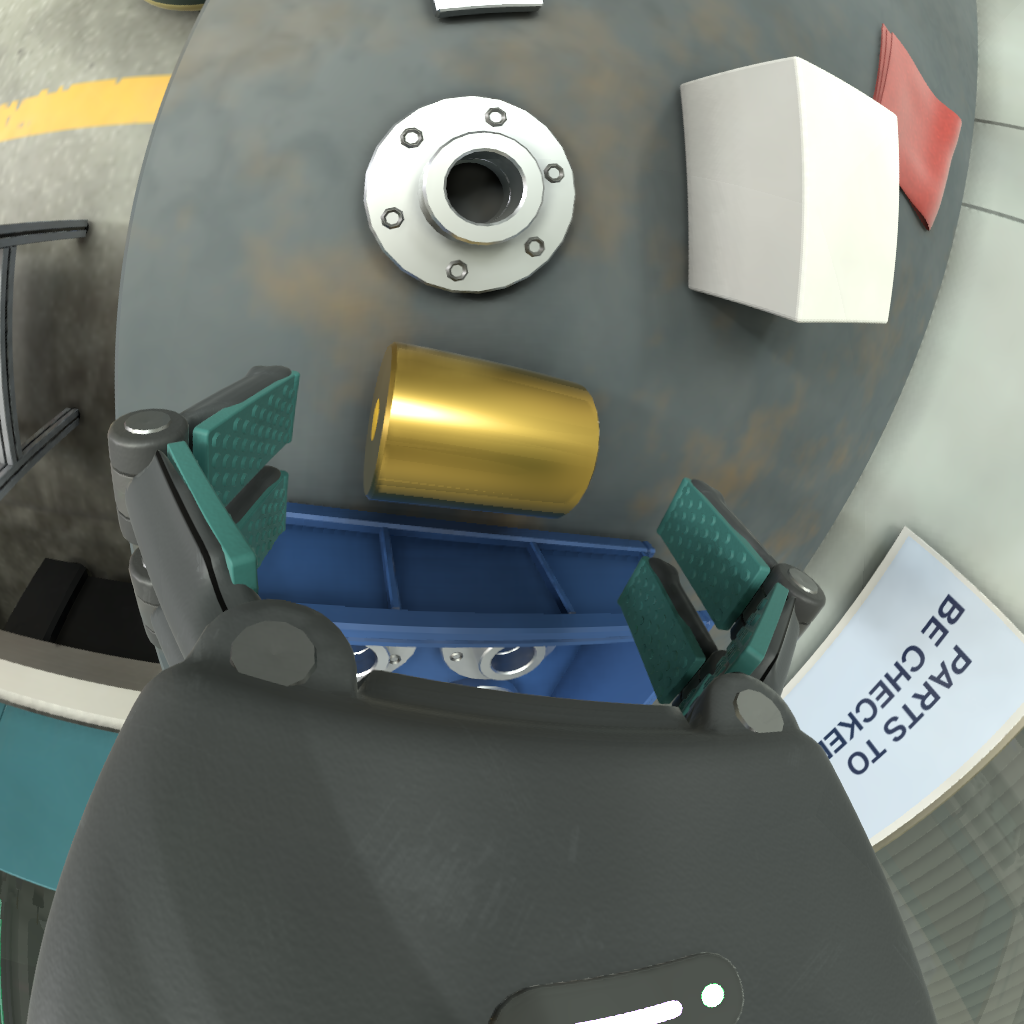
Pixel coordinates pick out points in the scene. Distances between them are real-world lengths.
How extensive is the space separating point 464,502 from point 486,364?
51 mm

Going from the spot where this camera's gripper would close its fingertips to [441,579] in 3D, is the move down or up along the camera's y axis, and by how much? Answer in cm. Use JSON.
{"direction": "down", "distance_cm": 3.3}

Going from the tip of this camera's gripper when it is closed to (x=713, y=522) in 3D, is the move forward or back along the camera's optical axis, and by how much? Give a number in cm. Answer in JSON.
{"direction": "back", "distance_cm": 1.8}

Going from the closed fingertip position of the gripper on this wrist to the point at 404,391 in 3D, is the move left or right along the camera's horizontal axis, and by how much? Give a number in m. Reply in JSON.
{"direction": "left", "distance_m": 0.024}

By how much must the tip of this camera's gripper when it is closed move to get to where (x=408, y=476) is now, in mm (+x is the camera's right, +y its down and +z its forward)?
(-25, -9, 17)

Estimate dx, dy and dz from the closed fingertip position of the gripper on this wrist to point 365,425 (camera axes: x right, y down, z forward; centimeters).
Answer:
(-5.6, -3.5, 6.1)

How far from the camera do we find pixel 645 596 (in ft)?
0.44

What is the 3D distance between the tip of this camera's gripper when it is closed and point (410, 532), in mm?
93

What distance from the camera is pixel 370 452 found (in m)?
0.16

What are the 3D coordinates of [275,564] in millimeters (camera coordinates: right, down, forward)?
(-96, 21, 165)

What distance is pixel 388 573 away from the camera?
179mm

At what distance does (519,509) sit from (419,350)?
0.07m

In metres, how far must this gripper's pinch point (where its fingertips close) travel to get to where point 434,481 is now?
0.03

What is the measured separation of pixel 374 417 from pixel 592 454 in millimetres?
83

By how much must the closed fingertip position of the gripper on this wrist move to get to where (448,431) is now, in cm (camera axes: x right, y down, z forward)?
(-1.1, -2.3, 1.3)

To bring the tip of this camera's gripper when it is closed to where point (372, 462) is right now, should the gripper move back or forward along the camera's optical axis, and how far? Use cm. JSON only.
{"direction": "forward", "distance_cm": 2.3}

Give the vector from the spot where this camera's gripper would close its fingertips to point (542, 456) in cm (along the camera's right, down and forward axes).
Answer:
(2.0, -1.7, 2.8)

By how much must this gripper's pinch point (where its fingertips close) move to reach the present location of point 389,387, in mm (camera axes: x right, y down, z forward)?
(-29, -36, 6)

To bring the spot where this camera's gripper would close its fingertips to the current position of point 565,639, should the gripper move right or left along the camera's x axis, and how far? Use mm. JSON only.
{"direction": "right", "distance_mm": 32}

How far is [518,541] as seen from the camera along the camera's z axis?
0.24 m
